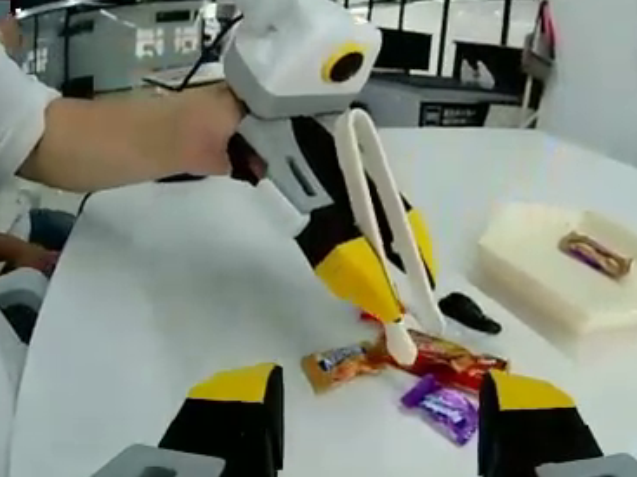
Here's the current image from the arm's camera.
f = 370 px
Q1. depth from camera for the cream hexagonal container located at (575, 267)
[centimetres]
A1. 28.9 centimetres or so.

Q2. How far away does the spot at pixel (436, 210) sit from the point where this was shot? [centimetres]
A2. Roughly 41.5 centimetres.

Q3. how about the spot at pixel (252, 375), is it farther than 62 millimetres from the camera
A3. Yes.

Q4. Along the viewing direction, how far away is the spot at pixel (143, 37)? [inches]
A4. About 169.3 inches.

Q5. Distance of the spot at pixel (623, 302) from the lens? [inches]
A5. Close to 9.1 inches.

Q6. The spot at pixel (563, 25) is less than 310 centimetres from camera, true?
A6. Yes.

